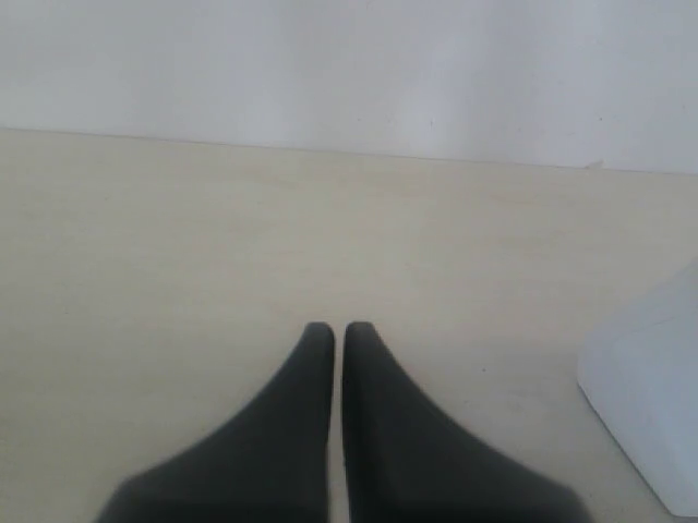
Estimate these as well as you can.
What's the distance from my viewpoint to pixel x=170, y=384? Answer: about 34.9 centimetres
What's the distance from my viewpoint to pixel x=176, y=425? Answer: about 32.3 centimetres
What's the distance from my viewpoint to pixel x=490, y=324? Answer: about 42.7 centimetres
